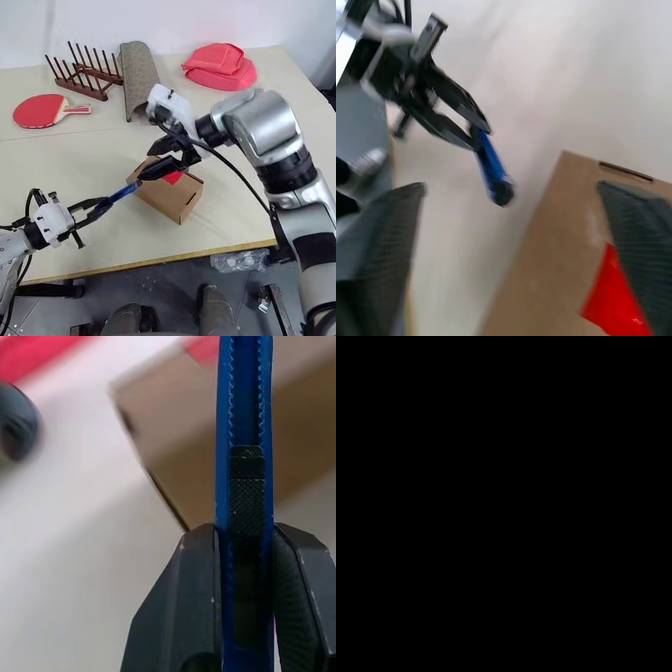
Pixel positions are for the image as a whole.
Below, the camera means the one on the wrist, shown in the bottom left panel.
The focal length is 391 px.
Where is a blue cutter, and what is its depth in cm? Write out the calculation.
Location: (242, 424)
Endpoints: (214, 486), (273, 487)
Size in the image = √((273 - 214)² + (487 - 486)²) = 59 px
Actual size ≈ 1.3 cm
Depth = focal length · actual size / size in the image = 391 · 1.3 / 59 = 8.6 cm
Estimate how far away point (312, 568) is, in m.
0.070
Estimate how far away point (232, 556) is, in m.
0.085
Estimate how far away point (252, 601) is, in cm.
8.5
